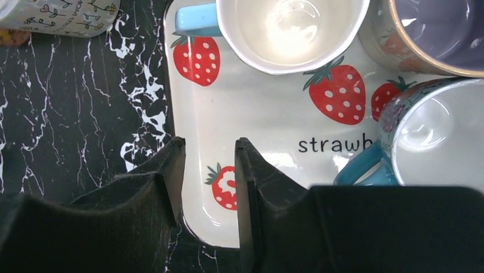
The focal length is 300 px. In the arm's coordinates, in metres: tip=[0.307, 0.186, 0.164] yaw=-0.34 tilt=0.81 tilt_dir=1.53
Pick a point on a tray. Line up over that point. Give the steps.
Tray: at (234, 102)
Where the gripper would land: (259, 110)
Gap right in the image: about -0.024 m
Gap up in the image: about 0.007 m
Image right, in the arm's axes = (cos(yaw), sin(yaw)) = (cos(-0.34), sin(-0.34)) = (0.943, -0.333)
Image up, in the arm's axes = (-sin(yaw), cos(yaw)) = (0.333, 0.943)
Move = gap right * image right + gap up * image up = -0.024 * (0.943, -0.333) + 0.007 * (0.333, 0.943) = (-0.020, 0.015) m
Target = tip + move = (0.307, 0.186) + (-0.020, 0.015) = (0.287, 0.201) m
Length of the move = sqrt((-0.020)^2 + 0.015^2) = 0.025 m
Lined up already (within 0.02 m)? 0.025 >= 0.02, so no
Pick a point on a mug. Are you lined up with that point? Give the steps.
Mug: at (286, 12)
Where the gripper would land: (259, 110)
Gap right in the image: about 0.026 m
Gap up in the image: about 0.082 m
Image right, in the arm's axes = (cos(yaw), sin(yaw)) = (cos(-0.34), sin(-0.34)) = (0.943, -0.333)
Image up, in the arm's axes = (-sin(yaw), cos(yaw)) = (0.333, 0.943)
Move = gap right * image right + gap up * image up = 0.026 * (0.943, -0.333) + 0.082 * (0.333, 0.943) = (0.052, 0.069) m
Target = tip + move = (0.307, 0.186) + (0.052, 0.069) = (0.359, 0.255) m
Length of the move = sqrt(0.052^2 + 0.069^2) = 0.086 m
Lined up (within 0.02 m)? 0.086 >= 0.02, so no
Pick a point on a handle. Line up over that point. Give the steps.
Handle: at (197, 16)
Where the gripper would land: (259, 110)
Gap right in the image: about -0.021 m
Gap up in the image: about 0.069 m
Image right, in the arm's axes = (cos(yaw), sin(yaw)) = (cos(-0.34), sin(-0.34)) = (0.943, -0.333)
Image up, in the arm's axes = (-sin(yaw), cos(yaw)) = (0.333, 0.943)
Move = gap right * image right + gap up * image up = -0.021 * (0.943, -0.333) + 0.069 * (0.333, 0.943) = (0.003, 0.072) m
Target = tip + move = (0.307, 0.186) + (0.003, 0.072) = (0.310, 0.258) m
Length of the move = sqrt(0.003^2 + 0.072^2) = 0.072 m
Lined up already (within 0.02 m)? 0.072 >= 0.02, so no
